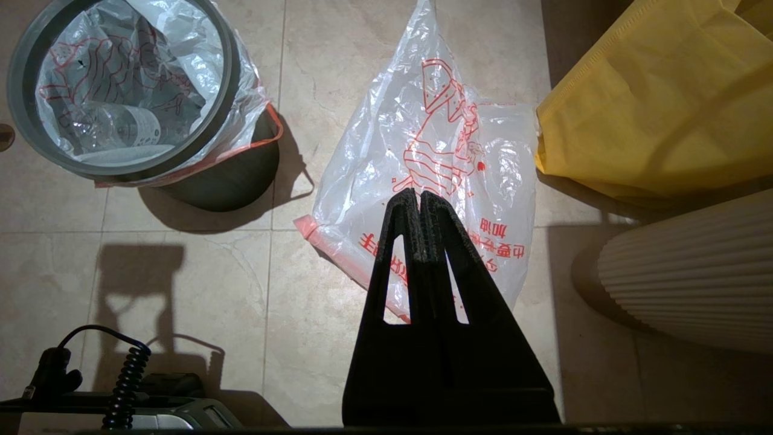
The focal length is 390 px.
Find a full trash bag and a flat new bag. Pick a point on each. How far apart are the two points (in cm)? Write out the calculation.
Full trash bag: pixel (175, 37), depth: about 48.6 cm
Flat new bag: pixel (423, 139), depth: about 63.2 cm
Gap in the image plane: about 34.2 cm
Depth gap = 63.2 - 48.6 = 14.6 cm
Straight-line distance = sqrt(gap in the image plane^2 + depth gap^2) = sqrt(34.2^2 + 14.6^2) = 37.2 cm
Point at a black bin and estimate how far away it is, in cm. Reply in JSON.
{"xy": [229, 175], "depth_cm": 57.7}
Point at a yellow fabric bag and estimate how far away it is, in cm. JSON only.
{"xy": [651, 91], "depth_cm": 45.9}
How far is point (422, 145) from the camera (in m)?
0.632
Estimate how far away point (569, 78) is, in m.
0.574
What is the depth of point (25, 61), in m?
0.452
